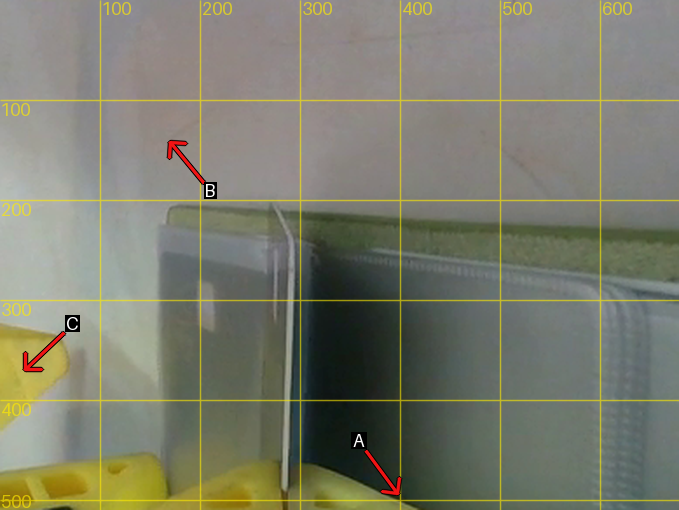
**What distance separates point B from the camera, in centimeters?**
Approximately 18.9cm.

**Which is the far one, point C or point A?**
point C

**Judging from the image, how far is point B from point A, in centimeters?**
That's roughly 12.0cm.

